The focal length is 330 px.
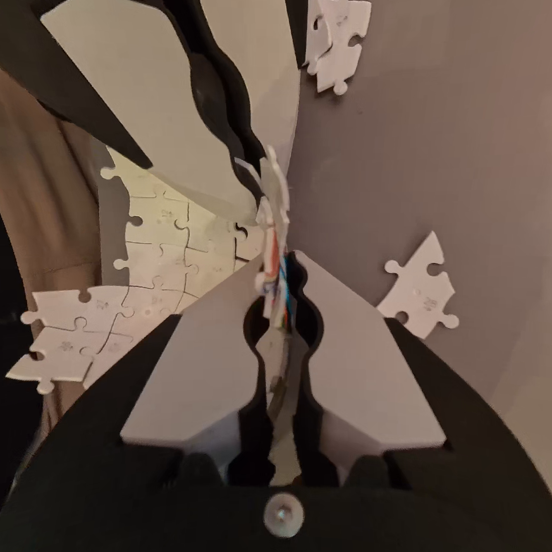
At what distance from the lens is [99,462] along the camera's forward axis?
5.9cm

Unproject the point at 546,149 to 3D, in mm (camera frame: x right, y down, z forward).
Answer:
(97, -45, 119)

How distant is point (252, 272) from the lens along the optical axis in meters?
0.12

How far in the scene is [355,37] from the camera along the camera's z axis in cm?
14.5

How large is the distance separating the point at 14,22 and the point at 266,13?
63 millimetres

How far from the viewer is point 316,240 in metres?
0.16

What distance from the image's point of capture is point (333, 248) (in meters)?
0.15

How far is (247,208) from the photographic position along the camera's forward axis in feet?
0.44

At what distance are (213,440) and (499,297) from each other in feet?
0.39

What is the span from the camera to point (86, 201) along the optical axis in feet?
0.95

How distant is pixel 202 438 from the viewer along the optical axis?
63 mm

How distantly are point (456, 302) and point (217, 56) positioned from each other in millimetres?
124

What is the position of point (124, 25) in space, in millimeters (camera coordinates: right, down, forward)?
(-37, -62, 85)

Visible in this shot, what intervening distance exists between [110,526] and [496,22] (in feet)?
0.60

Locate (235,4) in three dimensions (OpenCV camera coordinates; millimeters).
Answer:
(-11, -75, 96)

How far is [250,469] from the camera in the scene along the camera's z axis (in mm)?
169
